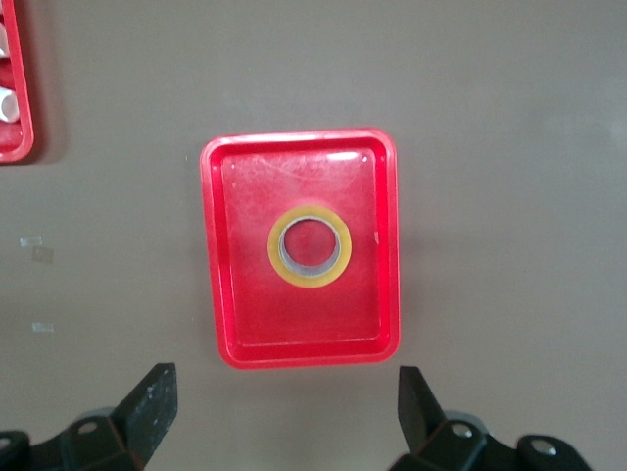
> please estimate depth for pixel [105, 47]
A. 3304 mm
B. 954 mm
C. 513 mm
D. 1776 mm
C
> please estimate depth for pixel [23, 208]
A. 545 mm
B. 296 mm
A
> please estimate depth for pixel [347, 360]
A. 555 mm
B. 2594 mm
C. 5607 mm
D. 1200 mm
A
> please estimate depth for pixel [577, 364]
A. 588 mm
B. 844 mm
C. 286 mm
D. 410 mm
A
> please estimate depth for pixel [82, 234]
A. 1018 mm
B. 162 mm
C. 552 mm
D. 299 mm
C
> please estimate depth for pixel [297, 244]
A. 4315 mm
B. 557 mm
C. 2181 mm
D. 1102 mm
B
